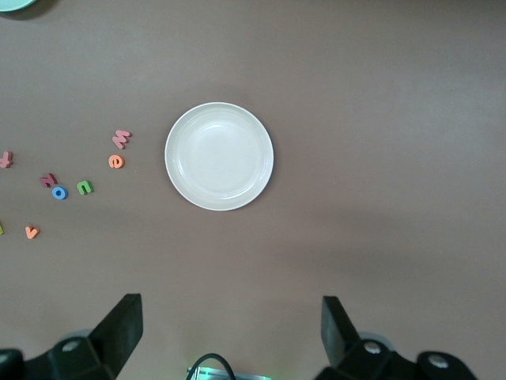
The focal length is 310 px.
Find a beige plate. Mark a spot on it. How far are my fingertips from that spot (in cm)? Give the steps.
Where the fingertips would meet: pixel (234, 302), depth ≈ 16.4 cm
Beige plate: pixel (219, 156), depth ≈ 58.0 cm
Forward = object depth - fingertip depth = 58.0 - 16.4 = 41.6 cm
Right of the fingertips ≈ -5.7 cm
Down from the fingertips ≈ -12.6 cm
Straight-line distance = √(forward² + right² + down²) = √(41.6² + (-5.7)² + (-12.6)²) = 43.8 cm
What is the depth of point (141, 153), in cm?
58.5
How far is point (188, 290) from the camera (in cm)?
64.6
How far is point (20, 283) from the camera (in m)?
0.645
